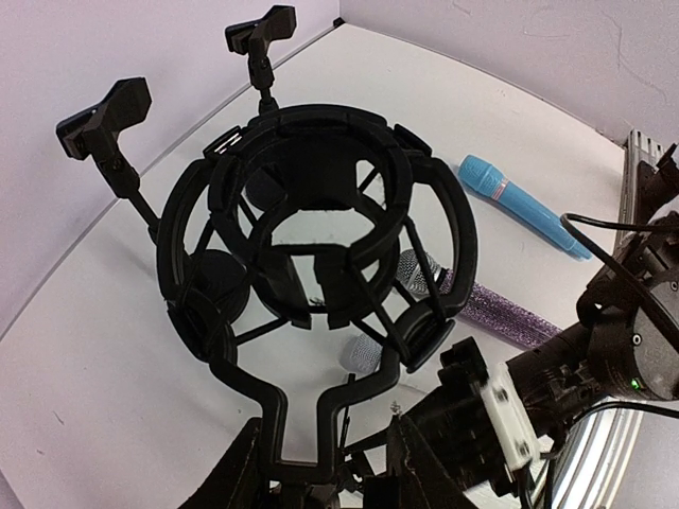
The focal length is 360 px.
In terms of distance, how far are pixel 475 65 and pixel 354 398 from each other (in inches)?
32.40

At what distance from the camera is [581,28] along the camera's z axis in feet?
1.571

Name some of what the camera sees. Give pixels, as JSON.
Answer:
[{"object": "black ring-shaped shock mount", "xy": [318, 119]}]

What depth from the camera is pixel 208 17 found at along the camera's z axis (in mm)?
502

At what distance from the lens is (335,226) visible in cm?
47.2

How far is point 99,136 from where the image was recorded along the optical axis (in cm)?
19.1

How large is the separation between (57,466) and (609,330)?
585mm

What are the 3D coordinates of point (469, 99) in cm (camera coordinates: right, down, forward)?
(26.5, -28.3, 61.1)

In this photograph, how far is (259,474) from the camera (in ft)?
0.246

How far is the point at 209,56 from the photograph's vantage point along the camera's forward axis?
0.558 metres

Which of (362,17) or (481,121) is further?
(362,17)

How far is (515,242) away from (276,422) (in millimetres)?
466

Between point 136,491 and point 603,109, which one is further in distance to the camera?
point 603,109

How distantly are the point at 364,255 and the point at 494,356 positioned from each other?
369 mm

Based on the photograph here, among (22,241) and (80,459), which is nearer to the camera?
(80,459)

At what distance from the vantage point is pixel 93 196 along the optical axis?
499mm

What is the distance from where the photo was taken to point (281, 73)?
660mm

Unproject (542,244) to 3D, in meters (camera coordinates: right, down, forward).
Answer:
(0.303, -0.006, 0.454)
